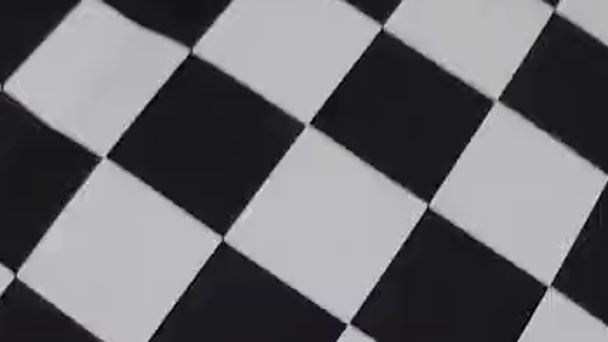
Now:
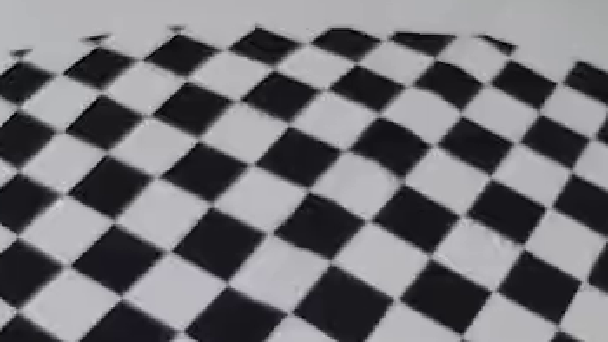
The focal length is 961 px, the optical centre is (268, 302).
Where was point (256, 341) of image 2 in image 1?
[213, 8]
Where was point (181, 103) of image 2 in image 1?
out of view
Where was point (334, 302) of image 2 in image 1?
out of view
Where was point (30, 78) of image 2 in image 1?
out of view
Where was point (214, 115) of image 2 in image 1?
out of view
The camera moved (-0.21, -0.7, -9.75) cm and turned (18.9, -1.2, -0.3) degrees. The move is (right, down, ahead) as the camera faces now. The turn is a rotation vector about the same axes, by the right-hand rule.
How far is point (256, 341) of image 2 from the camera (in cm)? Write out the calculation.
In image 1: (213, 8)
Lens distortion: too large to triangulate
Estimated depth ≈ 24.1 cm
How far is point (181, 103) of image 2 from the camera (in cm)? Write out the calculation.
In image 1: out of view, so can't triangulate
Estimated depth ≈ 29.7 cm
